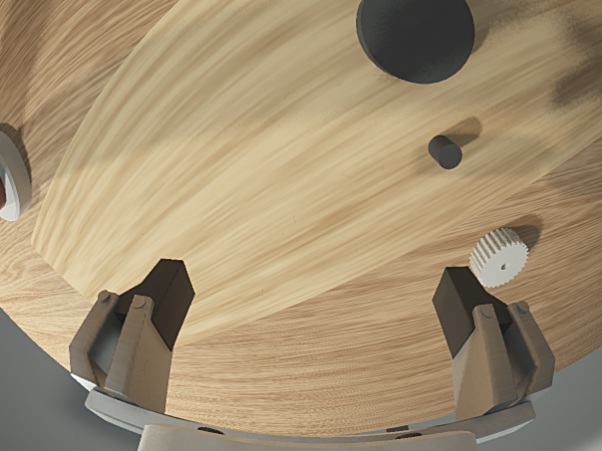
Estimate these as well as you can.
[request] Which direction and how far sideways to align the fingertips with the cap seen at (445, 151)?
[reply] right: 6.8 cm
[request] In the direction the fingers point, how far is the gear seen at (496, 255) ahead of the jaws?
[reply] 6.8 cm
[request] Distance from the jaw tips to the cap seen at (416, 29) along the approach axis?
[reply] 6.5 cm
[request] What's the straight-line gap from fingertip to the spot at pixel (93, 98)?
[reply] 17.7 cm
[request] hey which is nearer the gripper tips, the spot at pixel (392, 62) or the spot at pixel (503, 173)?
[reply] the spot at pixel (392, 62)
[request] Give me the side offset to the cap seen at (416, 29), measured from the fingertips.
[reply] right: 4.5 cm
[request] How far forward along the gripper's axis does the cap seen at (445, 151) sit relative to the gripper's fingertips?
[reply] 6.6 cm
